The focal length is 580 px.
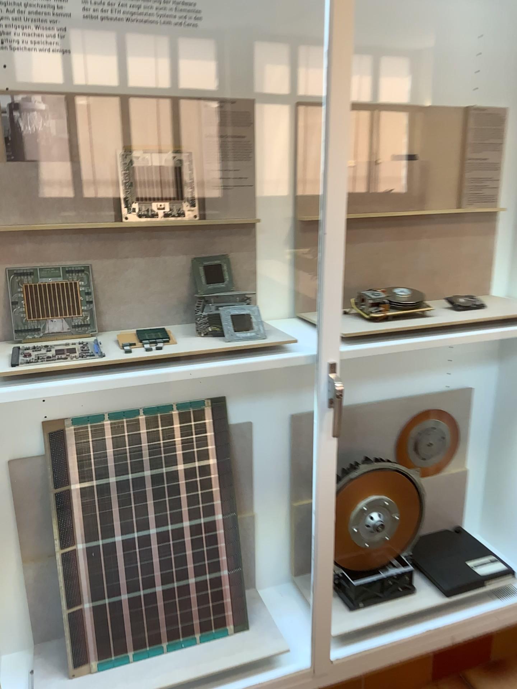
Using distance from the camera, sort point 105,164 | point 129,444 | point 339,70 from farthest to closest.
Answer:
point 129,444 > point 105,164 > point 339,70

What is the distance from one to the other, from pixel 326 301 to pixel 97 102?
749mm

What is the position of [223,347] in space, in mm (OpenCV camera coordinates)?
(-83, 25, 1405)

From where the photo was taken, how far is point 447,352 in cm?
201

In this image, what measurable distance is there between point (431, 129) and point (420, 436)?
1.03 metres

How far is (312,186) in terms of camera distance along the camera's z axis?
1.66m

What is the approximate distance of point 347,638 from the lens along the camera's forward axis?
1792mm

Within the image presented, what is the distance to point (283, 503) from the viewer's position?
1.93 metres

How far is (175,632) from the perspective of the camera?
169 cm

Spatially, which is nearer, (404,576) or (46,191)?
(46,191)

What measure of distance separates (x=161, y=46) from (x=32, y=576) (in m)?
1.51

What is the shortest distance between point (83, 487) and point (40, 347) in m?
0.49

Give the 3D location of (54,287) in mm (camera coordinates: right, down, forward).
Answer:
(-514, -124, 1454)

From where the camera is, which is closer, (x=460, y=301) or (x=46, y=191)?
(x=46, y=191)

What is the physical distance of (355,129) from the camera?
1.68 metres

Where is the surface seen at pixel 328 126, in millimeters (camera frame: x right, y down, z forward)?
(160, -473, 1294)

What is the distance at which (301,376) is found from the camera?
1859 millimetres

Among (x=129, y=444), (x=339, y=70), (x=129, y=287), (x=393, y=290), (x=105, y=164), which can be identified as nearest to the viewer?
(x=339, y=70)

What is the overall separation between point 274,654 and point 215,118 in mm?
1535

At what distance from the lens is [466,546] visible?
2.07 meters

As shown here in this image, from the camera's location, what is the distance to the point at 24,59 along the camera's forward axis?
136cm

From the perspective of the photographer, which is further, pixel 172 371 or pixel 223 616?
pixel 223 616

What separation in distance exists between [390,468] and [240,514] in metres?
0.51
